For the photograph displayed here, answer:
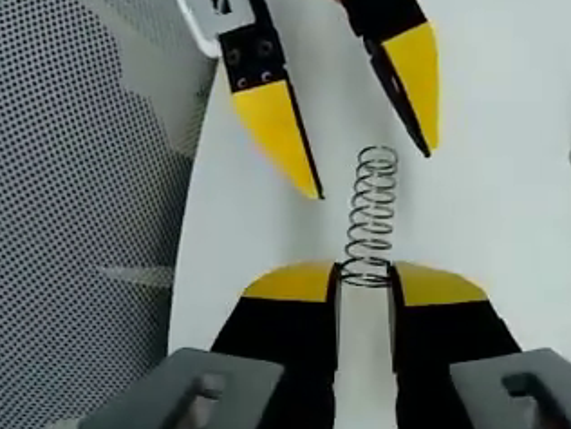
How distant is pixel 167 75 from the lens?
0.777 feet

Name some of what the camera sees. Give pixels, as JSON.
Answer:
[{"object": "grey mesh chair", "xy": [46, 145]}, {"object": "spring", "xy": [373, 207]}]

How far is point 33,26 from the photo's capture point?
0.516 feet

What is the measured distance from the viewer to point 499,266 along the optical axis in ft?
0.60

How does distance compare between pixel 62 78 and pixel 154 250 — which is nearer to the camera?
pixel 62 78

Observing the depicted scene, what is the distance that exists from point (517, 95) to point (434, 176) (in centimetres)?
8.0

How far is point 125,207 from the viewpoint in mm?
228

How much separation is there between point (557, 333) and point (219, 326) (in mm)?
186

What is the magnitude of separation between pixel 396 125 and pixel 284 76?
4.33 inches

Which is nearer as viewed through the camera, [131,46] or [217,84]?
[131,46]

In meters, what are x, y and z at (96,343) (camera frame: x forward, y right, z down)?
(0.212, -0.119, 0.087)

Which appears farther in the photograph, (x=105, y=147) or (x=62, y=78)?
(x=105, y=147)

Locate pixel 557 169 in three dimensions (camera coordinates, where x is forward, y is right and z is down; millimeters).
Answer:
(186, 159, -18)

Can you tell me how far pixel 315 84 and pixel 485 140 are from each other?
0.11 meters

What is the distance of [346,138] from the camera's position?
0.728ft

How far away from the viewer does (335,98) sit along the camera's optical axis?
0.23 meters

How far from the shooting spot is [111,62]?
0.663 ft

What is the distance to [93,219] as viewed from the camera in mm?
209
